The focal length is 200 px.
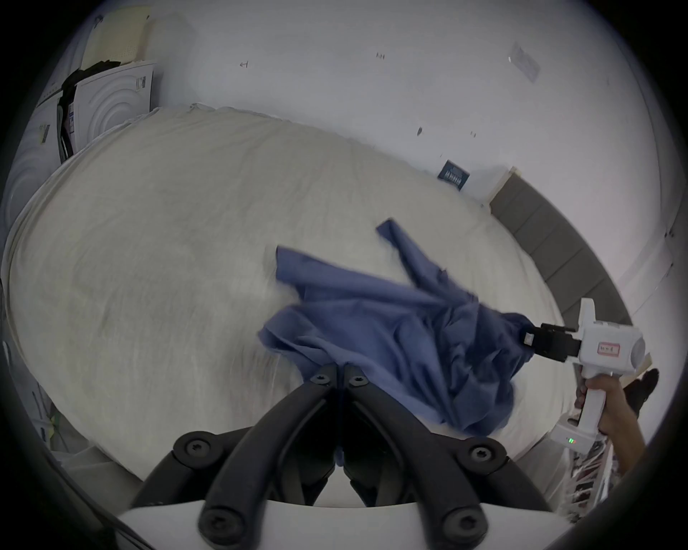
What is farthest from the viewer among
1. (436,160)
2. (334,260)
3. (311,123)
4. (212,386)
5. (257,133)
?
(436,160)

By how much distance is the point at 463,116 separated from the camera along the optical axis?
0.723 meters

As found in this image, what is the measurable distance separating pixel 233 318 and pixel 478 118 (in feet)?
4.303

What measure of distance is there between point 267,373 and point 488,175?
1407 millimetres

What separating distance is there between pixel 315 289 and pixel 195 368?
15.0 centimetres

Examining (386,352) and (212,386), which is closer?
(212,386)

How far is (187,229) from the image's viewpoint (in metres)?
0.216

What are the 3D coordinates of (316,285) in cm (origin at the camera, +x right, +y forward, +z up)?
(-3.1, 22.6, -1.1)

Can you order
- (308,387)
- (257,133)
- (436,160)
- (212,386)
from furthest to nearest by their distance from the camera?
1. (436,160)
2. (257,133)
3. (212,386)
4. (308,387)

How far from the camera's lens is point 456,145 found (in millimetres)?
855

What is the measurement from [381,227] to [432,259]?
0.120 meters

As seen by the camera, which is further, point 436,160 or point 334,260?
point 436,160

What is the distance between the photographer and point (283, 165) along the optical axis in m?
0.397

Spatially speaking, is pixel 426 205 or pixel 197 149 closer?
pixel 197 149

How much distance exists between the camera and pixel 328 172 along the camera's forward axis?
0.444 m

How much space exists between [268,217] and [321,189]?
147mm

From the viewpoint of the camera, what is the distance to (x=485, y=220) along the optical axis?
742mm

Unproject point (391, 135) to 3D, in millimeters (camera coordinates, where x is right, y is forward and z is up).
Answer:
(238, 870, 719)

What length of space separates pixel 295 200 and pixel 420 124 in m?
0.928

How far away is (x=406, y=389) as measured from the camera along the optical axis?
0.621ft

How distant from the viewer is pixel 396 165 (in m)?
0.756

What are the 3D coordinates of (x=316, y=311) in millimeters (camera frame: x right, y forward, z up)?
(-28, 203, -36)

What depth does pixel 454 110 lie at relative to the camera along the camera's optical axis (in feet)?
2.332
